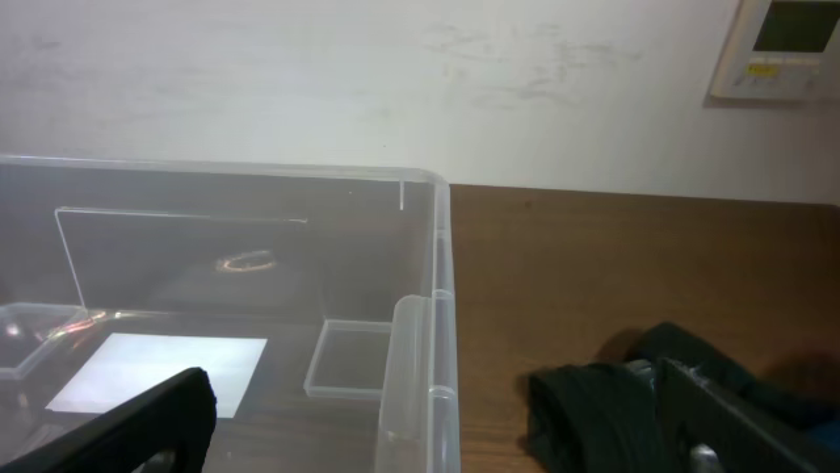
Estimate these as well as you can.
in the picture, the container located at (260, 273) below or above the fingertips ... above
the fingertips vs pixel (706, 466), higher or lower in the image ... higher
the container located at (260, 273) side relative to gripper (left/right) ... left
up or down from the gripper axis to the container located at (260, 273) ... down
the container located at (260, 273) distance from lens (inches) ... 13.0
